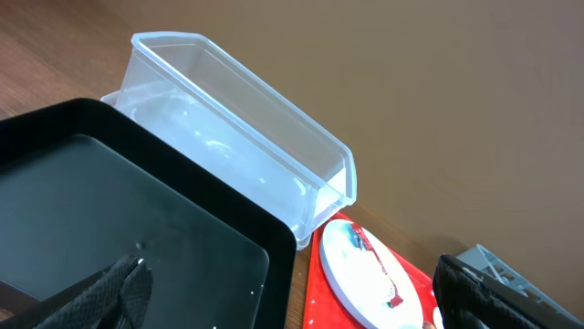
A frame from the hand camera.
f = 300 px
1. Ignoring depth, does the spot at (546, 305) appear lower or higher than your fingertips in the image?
lower
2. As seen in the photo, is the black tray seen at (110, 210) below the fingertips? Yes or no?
no
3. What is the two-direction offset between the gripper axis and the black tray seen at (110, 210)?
left 16.3 centimeters and down 7.8 centimeters
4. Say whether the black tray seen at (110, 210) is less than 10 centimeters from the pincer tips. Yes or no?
no
